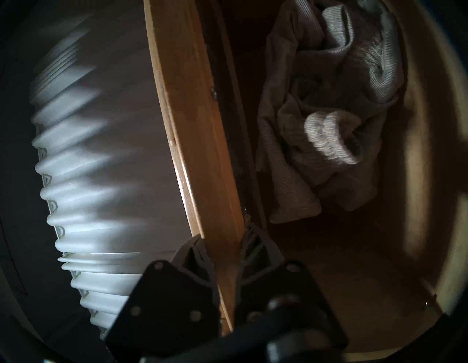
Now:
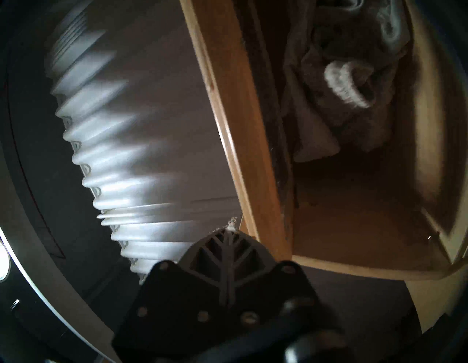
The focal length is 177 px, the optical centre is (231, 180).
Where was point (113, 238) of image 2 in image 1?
[72, 285]
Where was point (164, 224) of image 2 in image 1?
[128, 276]
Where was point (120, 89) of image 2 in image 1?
[99, 127]
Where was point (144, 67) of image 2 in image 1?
[126, 110]
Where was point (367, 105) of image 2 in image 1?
[354, 162]
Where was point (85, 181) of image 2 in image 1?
[50, 218]
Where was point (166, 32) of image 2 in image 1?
[151, 79]
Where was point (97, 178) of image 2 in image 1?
[63, 217]
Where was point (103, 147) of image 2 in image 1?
[74, 184]
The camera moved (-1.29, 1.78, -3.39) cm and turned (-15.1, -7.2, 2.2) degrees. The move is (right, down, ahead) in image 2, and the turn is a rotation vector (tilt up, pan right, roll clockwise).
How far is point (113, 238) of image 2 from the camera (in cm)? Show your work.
Same point in image 1: (72, 285)
Lens distortion: too large to triangulate
Depth ≈ 172.5 cm
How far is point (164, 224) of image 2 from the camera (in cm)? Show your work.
Same point in image 1: (128, 276)
Lens distortion: too large to triangulate
Depth ≈ 141.9 cm
